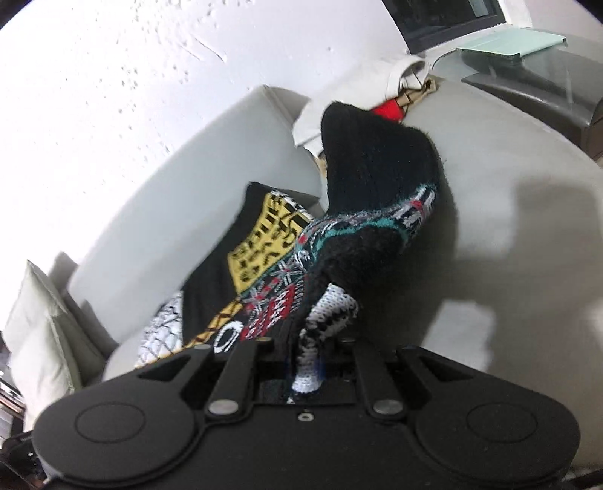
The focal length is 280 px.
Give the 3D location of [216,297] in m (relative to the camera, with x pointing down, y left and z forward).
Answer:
(0.058, 0.148, 0.441)

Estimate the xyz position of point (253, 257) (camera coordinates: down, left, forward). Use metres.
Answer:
(-0.006, 0.087, 0.447)

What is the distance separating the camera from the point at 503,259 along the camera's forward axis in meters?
0.164

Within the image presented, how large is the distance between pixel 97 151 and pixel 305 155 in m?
0.564

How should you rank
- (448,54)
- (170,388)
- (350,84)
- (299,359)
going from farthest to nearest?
(448,54) > (350,84) > (299,359) > (170,388)

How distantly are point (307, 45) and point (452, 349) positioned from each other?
2.051ft

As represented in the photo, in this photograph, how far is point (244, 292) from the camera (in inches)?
16.02

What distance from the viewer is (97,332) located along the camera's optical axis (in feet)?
2.416

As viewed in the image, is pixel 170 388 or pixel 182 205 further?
pixel 182 205

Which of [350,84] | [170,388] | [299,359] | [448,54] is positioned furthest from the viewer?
[448,54]

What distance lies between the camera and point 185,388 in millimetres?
64

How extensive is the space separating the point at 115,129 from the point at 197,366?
73.4cm

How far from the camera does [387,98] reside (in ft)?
1.119

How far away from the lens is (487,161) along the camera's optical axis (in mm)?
210

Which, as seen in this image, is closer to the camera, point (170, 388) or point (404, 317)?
point (170, 388)

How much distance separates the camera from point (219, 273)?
475mm

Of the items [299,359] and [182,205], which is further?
[182,205]

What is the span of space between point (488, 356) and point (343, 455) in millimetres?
144

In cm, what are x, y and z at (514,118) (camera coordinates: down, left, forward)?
(-15.4, -22.3, 21.4)

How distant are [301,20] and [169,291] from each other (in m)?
0.698

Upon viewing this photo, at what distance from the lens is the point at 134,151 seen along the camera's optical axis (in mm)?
580

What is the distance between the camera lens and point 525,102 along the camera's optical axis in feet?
1.022

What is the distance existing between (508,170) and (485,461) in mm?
240
